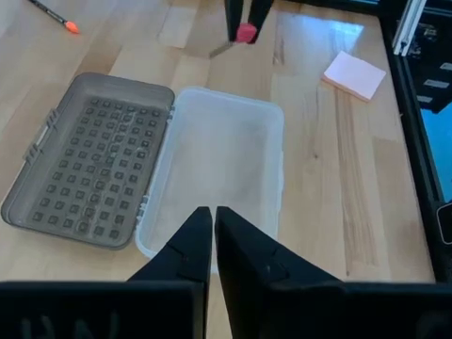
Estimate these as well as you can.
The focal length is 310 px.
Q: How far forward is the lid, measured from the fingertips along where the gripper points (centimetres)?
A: approx. 24.1 centimeters
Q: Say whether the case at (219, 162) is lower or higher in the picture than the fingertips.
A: higher
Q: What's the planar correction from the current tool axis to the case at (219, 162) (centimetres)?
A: 3.5 centimeters to the right and 6.1 centimeters down
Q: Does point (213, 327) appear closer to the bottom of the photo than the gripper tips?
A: yes
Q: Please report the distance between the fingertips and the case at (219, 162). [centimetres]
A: approx. 27.1 centimeters
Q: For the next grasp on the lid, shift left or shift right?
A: left
